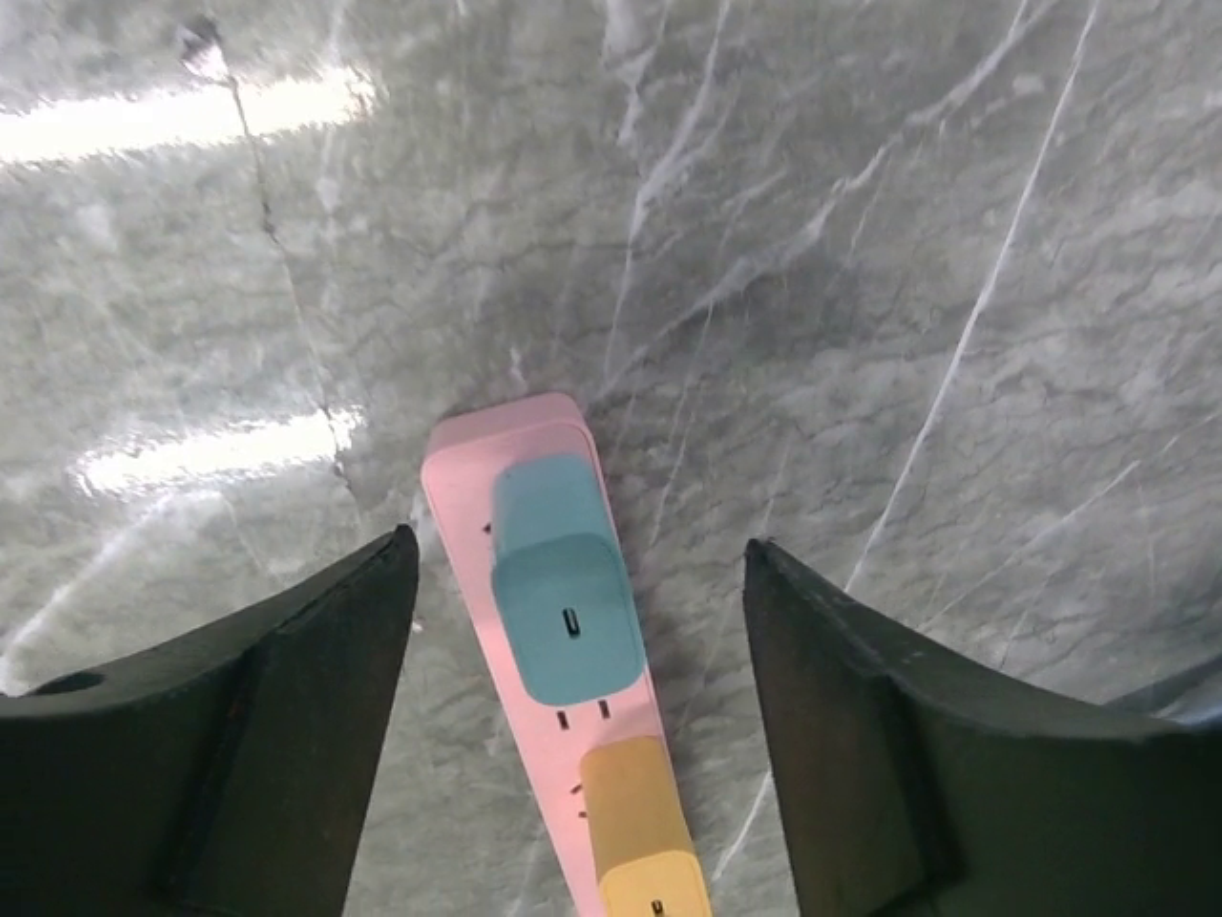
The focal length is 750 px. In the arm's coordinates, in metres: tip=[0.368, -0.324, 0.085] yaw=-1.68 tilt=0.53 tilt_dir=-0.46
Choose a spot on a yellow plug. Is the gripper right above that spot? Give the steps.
Yellow plug: pixel (646, 864)
Going straight down, the gripper lands at: (573, 534)
Offset right in the image ~ 0.018 m
Offset up in the image ~ -0.096 m
Image right, in the arm's axes = (cos(yaw), sin(yaw)) = (cos(-1.68), sin(-1.68)) = (-0.109, -0.994)
Image up, in the arm's axes = (-sin(yaw), cos(yaw)) = (0.994, -0.109)
Move = offset right * image right + offset up * image up = 0.018 * (-0.109, -0.994) + (-0.096) * (0.994, -0.109) = (-0.097, -0.007) m
Target = tip + move = (0.368, -0.324) + (-0.097, -0.007) = (0.271, -0.331) m
Distance to move = sqrt((-0.097)**2 + (-0.007)**2) = 0.097 m
Lined up (within 0.02 m)? 0.097 >= 0.02, so no
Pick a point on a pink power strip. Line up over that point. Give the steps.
Pink power strip: pixel (472, 447)
Going straight down, the gripper lands at: (573, 534)
Offset right in the image ~ -0.020 m
Offset up in the image ~ 0.007 m
Image right, in the arm's axes = (cos(yaw), sin(yaw)) = (cos(-1.68), sin(-1.68)) = (-0.109, -0.994)
Image up, in the arm's axes = (-sin(yaw), cos(yaw)) = (0.994, -0.109)
Move = offset right * image right + offset up * image up = -0.020 * (-0.109, -0.994) + 0.007 * (0.994, -0.109) = (0.009, 0.019) m
Target = tip + move = (0.368, -0.324) + (0.009, 0.019) = (0.377, -0.305) m
Distance to move = sqrt(0.009**2 + 0.019**2) = 0.021 m
Already lined up (within 0.02 m)? 0.021 >= 0.02, so no
